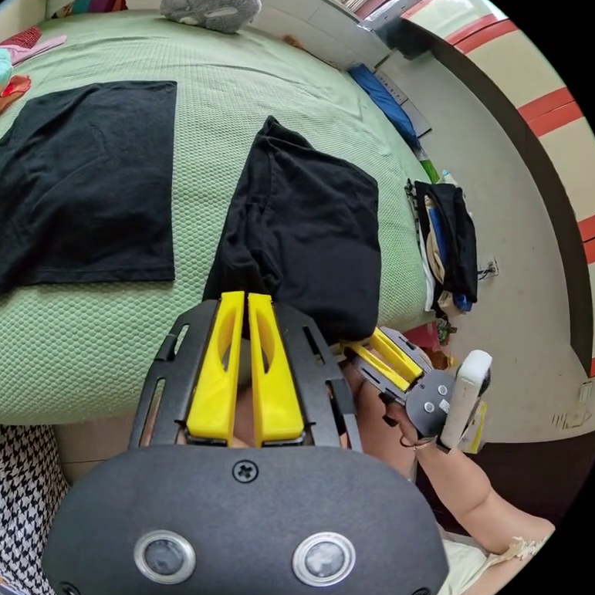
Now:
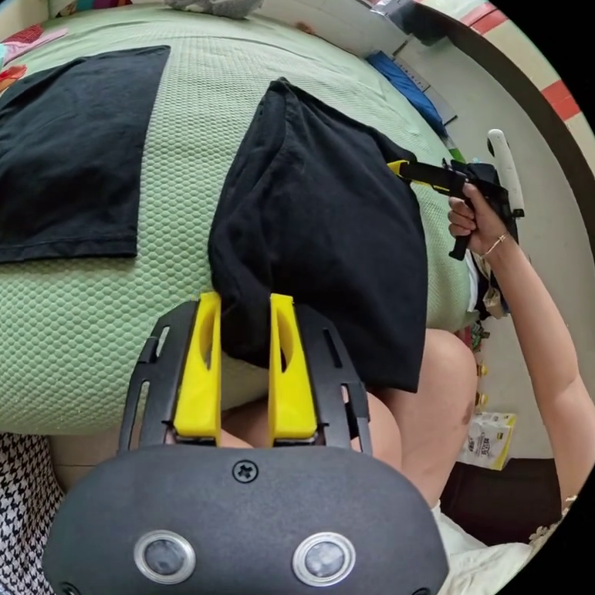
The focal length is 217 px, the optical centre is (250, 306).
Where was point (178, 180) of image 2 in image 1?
[198, 222]
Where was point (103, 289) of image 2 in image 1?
[152, 303]
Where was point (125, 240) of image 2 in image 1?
[167, 269]
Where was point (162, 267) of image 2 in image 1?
[192, 287]
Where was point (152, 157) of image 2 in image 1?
[177, 202]
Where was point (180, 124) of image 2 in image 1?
[195, 173]
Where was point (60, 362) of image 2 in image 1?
[120, 356]
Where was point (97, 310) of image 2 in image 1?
[149, 318]
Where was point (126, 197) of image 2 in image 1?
[164, 236]
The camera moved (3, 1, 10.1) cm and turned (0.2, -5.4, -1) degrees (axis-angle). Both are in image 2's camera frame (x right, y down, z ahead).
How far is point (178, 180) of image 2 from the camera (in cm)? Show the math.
In image 1: (198, 222)
Lens distortion: too large to triangulate
Depth by eye: about 18.8 cm
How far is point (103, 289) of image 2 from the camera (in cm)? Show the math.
In image 1: (152, 303)
Lens distortion: too large to triangulate
Depth by eye: about 15.9 cm
